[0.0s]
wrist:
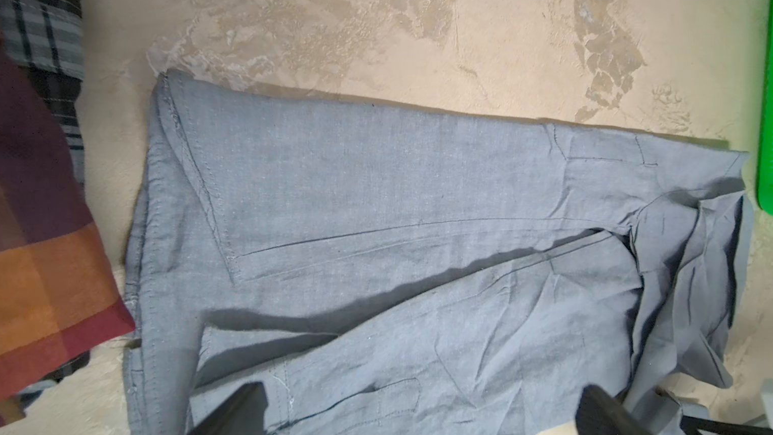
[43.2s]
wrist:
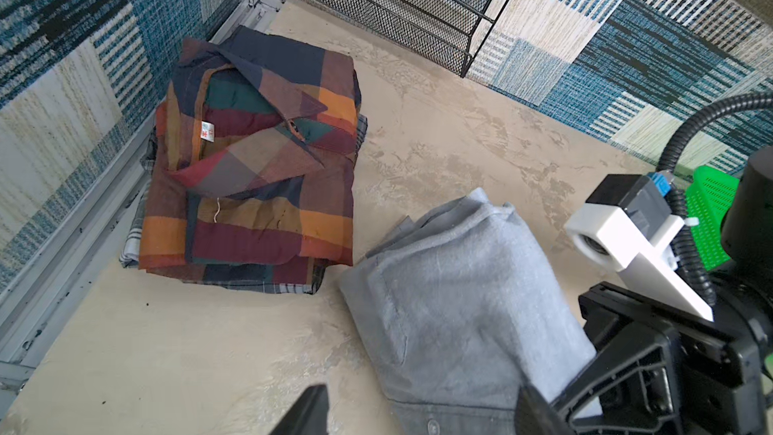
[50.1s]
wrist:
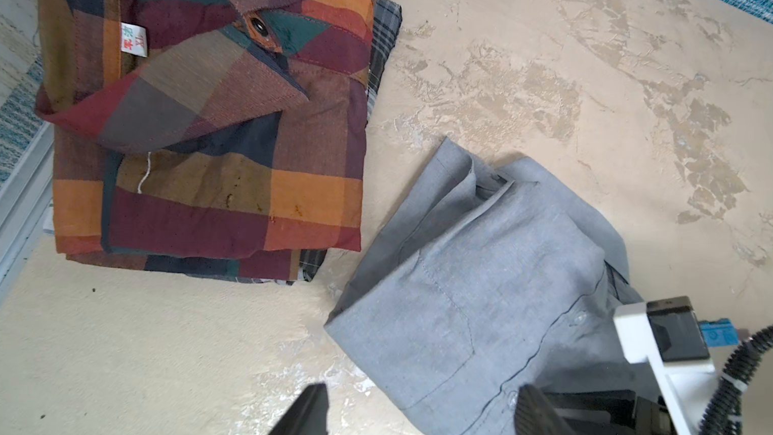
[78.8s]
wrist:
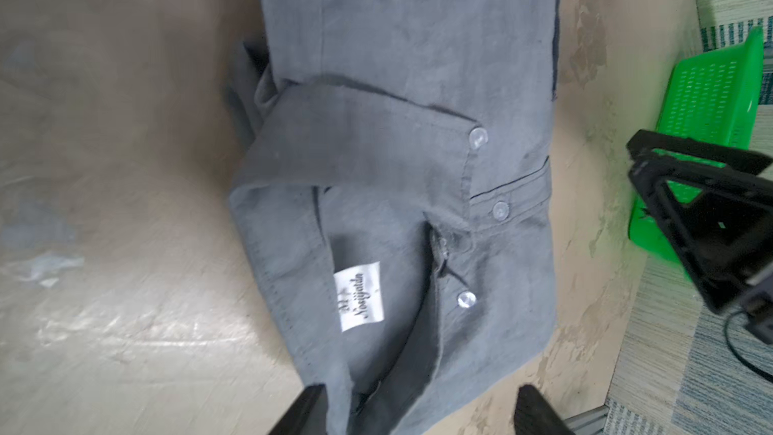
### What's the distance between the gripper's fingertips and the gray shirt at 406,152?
Approx. 98 millimeters

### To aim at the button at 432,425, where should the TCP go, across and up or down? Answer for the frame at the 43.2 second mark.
Right by 11 millimeters; down by 158 millimeters

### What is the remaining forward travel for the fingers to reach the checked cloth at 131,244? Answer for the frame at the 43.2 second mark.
Approx. 224 millimeters

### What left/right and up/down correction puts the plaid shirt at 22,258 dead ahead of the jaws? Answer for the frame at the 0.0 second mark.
Left by 152 millimeters; up by 13 millimeters

